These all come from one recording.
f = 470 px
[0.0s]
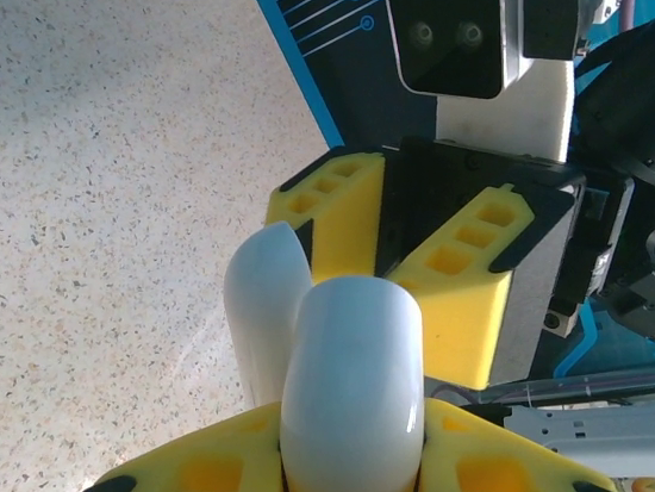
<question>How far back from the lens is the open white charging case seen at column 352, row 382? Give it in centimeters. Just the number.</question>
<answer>6.0</answer>
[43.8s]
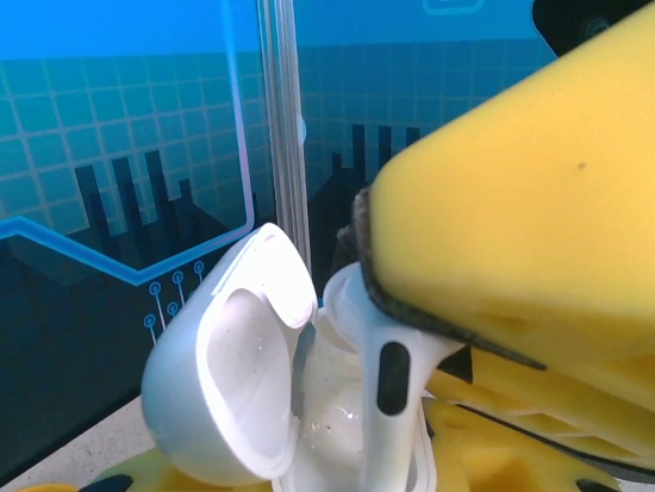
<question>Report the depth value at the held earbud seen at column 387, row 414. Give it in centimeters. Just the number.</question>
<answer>5.0</answer>
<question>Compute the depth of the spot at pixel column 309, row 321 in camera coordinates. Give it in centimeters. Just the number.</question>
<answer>8.9</answer>
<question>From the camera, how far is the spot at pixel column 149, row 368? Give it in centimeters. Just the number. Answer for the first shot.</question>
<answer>29.6</answer>
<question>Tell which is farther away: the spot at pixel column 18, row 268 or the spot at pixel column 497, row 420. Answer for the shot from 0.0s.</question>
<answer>spot at pixel column 497, row 420</answer>
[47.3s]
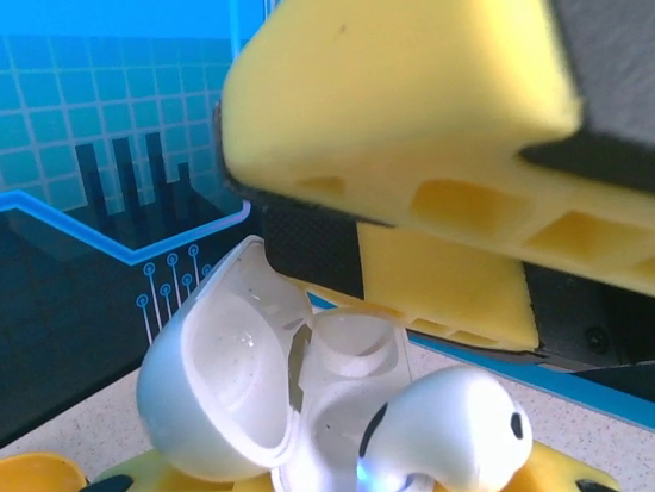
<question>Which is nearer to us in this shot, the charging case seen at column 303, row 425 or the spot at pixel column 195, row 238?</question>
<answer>charging case seen at column 303, row 425</answer>
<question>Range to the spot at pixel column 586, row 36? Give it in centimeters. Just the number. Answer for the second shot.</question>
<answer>11.2</answer>
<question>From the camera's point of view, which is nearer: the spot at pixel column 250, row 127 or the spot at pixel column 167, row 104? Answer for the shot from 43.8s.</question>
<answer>spot at pixel column 167, row 104</answer>
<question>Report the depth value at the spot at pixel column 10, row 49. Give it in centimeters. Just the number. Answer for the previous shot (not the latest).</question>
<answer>43.5</answer>
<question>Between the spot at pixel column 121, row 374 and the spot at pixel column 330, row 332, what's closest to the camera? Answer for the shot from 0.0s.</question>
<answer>spot at pixel column 330, row 332</answer>
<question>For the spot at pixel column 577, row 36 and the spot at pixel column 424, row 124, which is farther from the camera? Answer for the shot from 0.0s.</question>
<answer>spot at pixel column 424, row 124</answer>
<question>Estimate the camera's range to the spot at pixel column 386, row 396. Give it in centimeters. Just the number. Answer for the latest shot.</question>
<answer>7.4</answer>
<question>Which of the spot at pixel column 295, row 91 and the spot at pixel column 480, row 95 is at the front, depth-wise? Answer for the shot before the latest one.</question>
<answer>spot at pixel column 480, row 95</answer>
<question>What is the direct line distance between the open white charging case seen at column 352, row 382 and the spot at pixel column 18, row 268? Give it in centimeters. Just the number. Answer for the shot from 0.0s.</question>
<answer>24.8</answer>
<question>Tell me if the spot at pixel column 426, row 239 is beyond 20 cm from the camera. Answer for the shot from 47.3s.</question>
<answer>nope</answer>
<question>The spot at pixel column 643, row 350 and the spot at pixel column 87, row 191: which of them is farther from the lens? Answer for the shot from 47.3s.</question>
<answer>spot at pixel column 87, row 191</answer>
